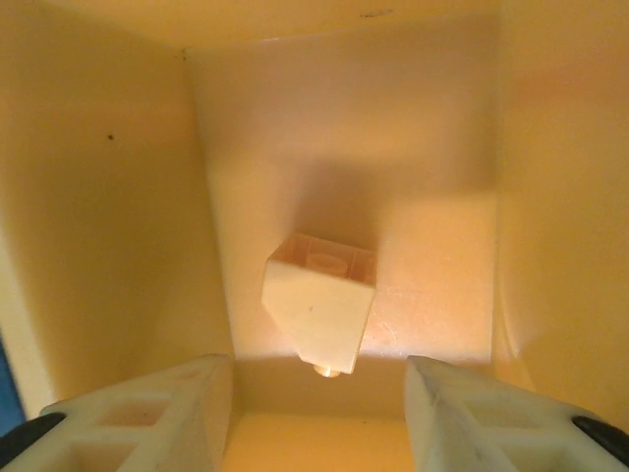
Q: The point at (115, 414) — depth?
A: 6.9 centimeters.
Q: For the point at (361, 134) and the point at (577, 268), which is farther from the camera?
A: The point at (361, 134).
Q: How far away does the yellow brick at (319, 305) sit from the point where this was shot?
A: 10.8 centimeters.
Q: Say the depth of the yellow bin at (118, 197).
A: 9.7 centimeters.
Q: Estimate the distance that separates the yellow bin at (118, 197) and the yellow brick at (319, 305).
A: 6.0 centimeters.
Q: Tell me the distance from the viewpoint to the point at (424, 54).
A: 11.1 centimeters.
